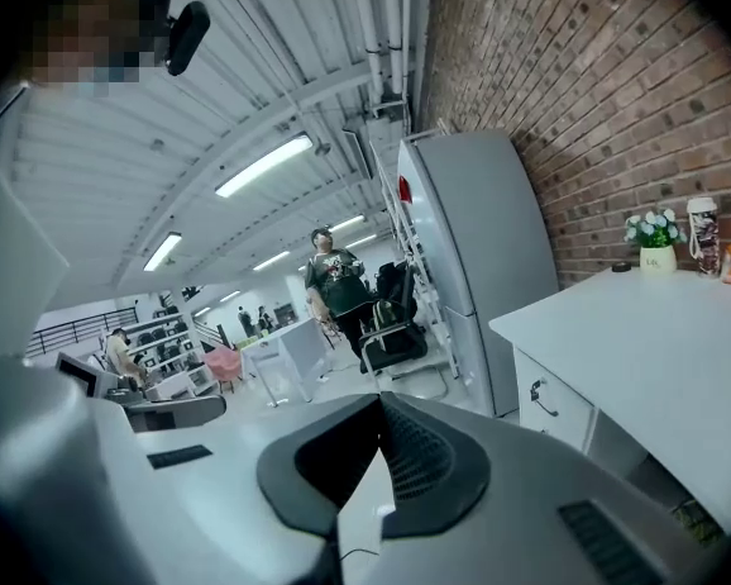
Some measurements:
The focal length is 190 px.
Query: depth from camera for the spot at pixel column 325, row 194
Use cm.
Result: Depth: 324.6 centimeters.
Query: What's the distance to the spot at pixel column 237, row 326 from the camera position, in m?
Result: The spot at pixel column 237, row 326 sits about 4.000 meters away.
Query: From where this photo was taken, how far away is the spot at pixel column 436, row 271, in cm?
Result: Around 104.1 centimeters.
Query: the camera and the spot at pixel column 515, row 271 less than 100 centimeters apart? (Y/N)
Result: Y
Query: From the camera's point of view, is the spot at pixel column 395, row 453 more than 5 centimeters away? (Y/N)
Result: Y
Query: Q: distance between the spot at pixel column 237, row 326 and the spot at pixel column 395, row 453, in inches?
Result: About 196.2 inches apart.
